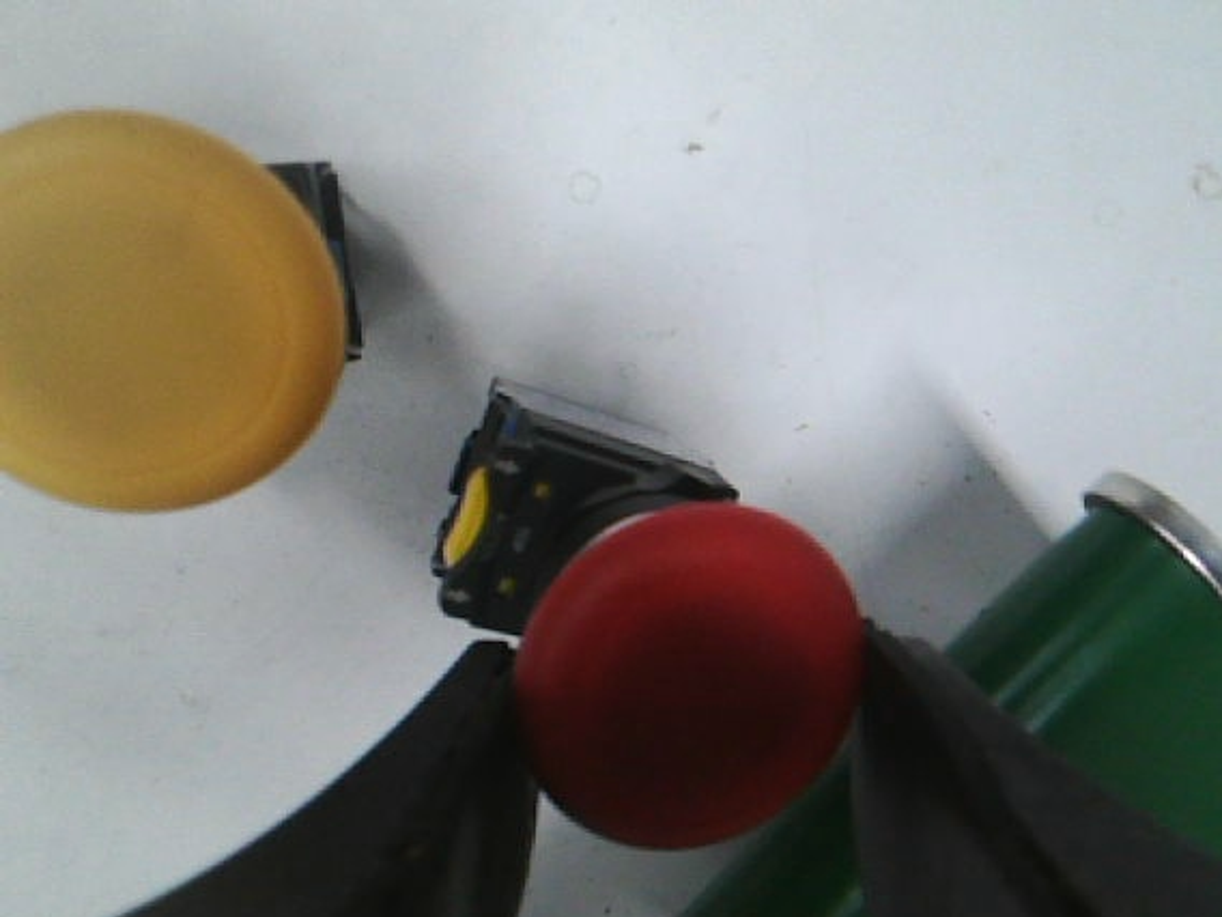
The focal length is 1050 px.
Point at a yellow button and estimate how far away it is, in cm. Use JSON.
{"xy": [175, 300], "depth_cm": 9.9}
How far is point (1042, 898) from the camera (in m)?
0.075
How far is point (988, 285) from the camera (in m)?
0.208
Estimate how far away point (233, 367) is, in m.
0.102
